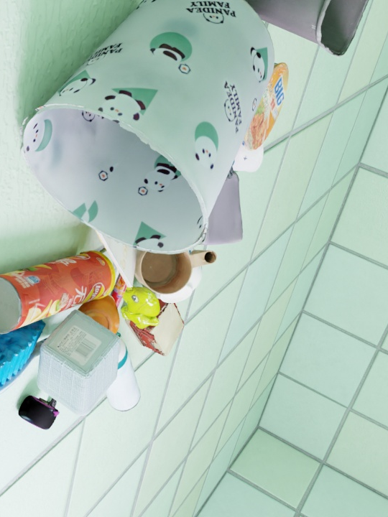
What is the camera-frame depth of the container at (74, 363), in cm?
89.3
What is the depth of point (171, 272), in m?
1.025
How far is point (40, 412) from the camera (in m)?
0.981
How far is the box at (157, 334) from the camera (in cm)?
129.9
